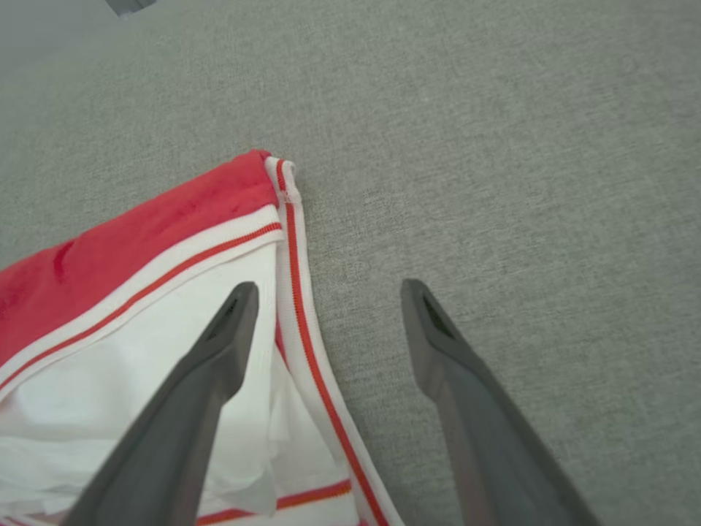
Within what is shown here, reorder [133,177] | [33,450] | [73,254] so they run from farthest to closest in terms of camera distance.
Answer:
1. [133,177]
2. [73,254]
3. [33,450]

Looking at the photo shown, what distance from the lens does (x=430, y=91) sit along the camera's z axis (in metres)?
0.175

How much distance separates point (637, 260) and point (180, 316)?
175mm

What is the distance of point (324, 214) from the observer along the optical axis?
0.524 feet

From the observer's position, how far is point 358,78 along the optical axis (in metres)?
0.185

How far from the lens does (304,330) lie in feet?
0.464

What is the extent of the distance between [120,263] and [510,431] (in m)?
0.162

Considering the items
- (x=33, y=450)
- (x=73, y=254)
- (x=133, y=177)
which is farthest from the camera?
(x=133, y=177)

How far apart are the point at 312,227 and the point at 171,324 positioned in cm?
7.2

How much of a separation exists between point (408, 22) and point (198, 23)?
0.143 meters

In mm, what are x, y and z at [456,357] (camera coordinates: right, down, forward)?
(23, 20, 80)

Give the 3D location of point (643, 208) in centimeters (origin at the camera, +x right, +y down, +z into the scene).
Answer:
(11.0, -2.0, 14.3)

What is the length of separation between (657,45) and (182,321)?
242 mm

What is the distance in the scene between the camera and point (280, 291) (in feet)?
0.482

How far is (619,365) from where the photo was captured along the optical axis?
12.8 cm

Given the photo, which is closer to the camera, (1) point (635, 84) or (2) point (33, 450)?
(2) point (33, 450)

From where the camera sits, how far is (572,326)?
0.436ft

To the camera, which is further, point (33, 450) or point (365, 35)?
point (365, 35)

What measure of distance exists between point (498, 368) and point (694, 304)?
70 millimetres

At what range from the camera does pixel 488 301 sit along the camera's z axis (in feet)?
0.455

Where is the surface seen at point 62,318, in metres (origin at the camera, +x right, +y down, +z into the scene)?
(-0.132, 0.026, 0.151)

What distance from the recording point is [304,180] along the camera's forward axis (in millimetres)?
168

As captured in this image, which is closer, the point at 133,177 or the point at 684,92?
the point at 684,92
